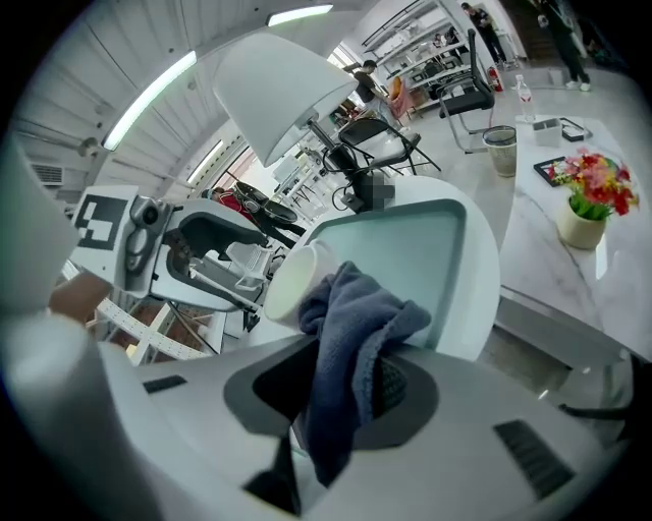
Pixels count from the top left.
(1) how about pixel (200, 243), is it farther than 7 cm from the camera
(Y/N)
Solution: Y
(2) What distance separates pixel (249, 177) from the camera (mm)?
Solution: 3574 mm
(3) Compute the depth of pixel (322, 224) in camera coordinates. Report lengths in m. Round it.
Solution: 0.39 m
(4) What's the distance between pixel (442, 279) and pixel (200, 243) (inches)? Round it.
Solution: 11 in
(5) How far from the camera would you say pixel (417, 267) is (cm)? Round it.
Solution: 16 cm
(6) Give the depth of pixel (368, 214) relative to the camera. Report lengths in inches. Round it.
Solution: 11 in
